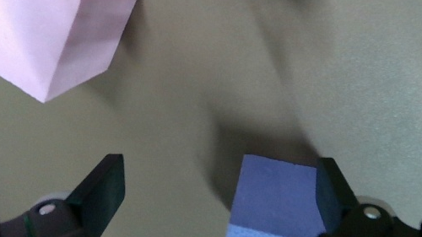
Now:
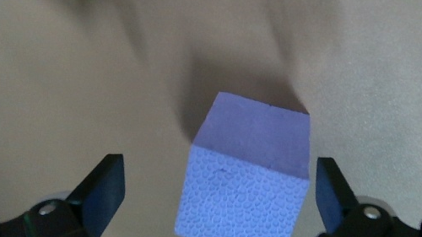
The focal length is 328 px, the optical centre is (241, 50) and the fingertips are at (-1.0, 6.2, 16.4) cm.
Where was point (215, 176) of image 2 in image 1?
out of view
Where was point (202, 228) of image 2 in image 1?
out of view
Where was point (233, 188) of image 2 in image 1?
out of view
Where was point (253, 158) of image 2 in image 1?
[286, 231]
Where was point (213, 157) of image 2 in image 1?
[249, 233]
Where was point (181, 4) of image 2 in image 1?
[201, 77]
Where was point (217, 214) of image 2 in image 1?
out of view
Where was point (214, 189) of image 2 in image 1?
out of view
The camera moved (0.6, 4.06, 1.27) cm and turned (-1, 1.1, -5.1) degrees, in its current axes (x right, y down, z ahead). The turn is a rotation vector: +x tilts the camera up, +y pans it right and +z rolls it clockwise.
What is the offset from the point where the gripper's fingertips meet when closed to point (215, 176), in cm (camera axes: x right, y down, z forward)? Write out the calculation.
Match in image 1: out of view, so can't triangulate
Estimated depth: about 15.8 cm
Right of the camera = (x - centre x) * depth / focal length = (215 - 241) * 15.8 / 328 = -1.3 cm
Down from the camera = (y - centre y) * depth / focal length = (176 - 50) * 15.8 / 328 = 6.1 cm
Offset = (right, down, depth) - fingertips = (-1.3, 6.1, 15.8) - (-1.0, 6.2, 16.4) = (-0.3, -0.1, -0.6) cm
Would closing now pinch that exact spot? yes
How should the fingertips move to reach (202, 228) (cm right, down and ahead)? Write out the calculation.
Match in image 1: out of view, so can't triangulate
Estimated depth: about 16.8 cm
Right of the camera = (x - centre x) * depth / focal length = (202 - 241) * 16.8 / 328 = -2.0 cm
Down from the camera = (y - centre y) * depth / focal length = (228 - 50) * 16.8 / 328 = 9.1 cm
Offset = (right, down, depth) - fingertips = (-2.0, 9.1, 16.8) - (-1.0, 6.2, 16.4) = (-1.0, 2.9, 0.4) cm
Would closing now pinch that exact spot? no
